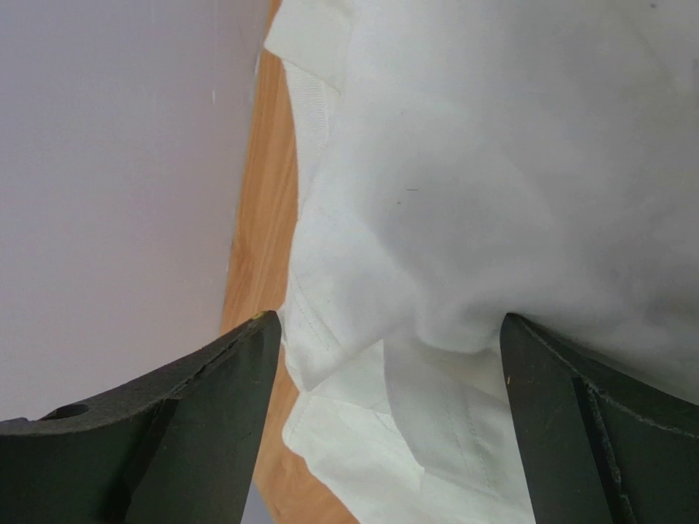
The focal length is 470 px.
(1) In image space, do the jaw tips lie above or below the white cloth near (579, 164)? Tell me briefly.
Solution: In the shot, the jaw tips are below the white cloth near (579, 164).
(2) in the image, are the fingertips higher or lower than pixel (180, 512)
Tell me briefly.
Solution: The fingertips are higher in the image.
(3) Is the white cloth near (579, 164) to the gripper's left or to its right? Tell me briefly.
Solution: Right, I think.
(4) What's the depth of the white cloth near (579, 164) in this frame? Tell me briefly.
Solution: It's about 11.5 centimetres away.
